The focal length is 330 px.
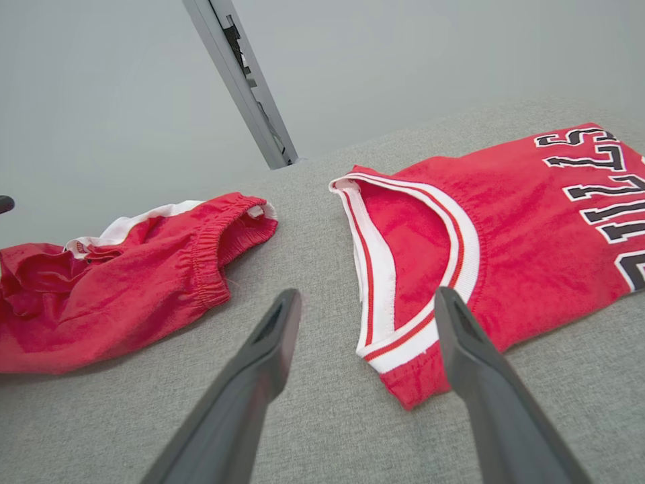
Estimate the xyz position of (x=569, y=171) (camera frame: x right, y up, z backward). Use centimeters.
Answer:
(15.7, 4.6, -19.6)

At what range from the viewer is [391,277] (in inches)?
7.55

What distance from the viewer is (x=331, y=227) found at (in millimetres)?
281

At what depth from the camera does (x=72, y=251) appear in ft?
0.984

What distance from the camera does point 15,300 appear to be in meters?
0.277

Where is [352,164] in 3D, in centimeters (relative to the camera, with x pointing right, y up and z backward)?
(3.3, 8.5, -36.8)

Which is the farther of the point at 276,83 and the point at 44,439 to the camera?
the point at 276,83

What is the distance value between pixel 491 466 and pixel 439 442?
0.327 feet

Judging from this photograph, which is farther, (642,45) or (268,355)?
(642,45)

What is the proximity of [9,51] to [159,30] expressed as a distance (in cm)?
24.3

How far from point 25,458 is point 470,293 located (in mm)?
295

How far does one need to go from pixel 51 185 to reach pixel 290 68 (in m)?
0.537

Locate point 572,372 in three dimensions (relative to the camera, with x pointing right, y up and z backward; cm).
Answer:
(12.2, -6.3, -14.2)

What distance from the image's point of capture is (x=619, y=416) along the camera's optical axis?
124mm

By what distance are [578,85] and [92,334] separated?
87.7 cm

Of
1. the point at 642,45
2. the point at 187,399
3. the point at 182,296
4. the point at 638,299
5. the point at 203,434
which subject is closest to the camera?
the point at 203,434

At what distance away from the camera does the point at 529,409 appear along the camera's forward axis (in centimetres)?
5.8

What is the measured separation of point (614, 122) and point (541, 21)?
0.404 metres

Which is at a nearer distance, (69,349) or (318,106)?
(69,349)

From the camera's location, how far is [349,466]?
148 mm

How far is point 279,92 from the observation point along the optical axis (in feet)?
2.130

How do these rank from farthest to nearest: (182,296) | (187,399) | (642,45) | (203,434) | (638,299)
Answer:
(642,45) > (182,296) > (187,399) > (638,299) > (203,434)

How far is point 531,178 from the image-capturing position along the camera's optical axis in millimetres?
196
